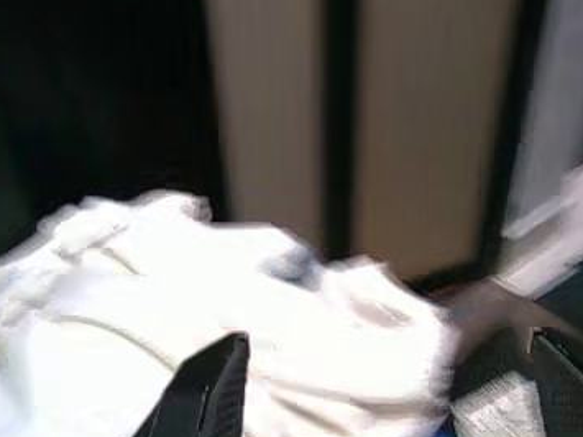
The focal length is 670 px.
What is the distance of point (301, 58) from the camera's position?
0.820 metres

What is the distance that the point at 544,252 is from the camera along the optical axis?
49.79 inches

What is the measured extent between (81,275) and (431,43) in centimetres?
74.0

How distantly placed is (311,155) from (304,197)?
0.058 m

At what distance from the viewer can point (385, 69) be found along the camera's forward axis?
0.878m

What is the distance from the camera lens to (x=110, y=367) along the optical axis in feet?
0.701

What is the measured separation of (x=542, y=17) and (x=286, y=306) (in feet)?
2.883

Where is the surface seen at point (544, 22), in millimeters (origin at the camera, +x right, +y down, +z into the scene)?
(373, -288, 982)

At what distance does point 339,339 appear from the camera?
0.795 feet

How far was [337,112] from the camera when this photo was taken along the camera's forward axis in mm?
867

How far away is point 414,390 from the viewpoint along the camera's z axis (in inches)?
8.84

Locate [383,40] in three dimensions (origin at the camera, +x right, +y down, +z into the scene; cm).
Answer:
(11.8, -22.6, 86.1)

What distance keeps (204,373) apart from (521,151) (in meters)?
1.079

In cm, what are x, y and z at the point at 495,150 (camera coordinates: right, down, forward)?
(32.9, -11.0, 106.9)

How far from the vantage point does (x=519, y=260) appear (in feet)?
4.046

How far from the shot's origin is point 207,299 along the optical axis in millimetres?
249
